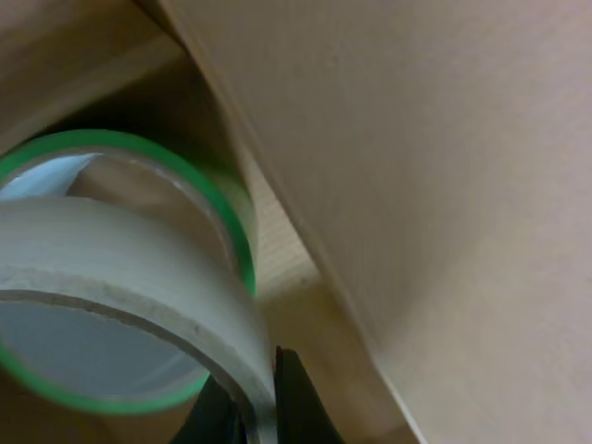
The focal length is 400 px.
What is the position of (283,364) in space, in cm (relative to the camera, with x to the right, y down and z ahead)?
(-0.3, 2.9, 8.1)

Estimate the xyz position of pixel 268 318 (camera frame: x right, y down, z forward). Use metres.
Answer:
(-0.013, 0.043, 0.179)

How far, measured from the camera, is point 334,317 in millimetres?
181

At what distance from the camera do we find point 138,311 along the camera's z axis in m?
0.063

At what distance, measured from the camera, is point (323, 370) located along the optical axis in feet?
0.616

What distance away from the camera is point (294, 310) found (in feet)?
0.588

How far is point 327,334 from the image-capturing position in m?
0.183

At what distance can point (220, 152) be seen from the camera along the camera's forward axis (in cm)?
15.5

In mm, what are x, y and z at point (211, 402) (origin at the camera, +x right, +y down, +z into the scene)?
(-14, 30, 66)

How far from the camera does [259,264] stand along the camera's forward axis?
0.172 meters

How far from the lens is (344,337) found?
18.4 cm

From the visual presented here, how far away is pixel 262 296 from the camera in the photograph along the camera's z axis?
17.6cm
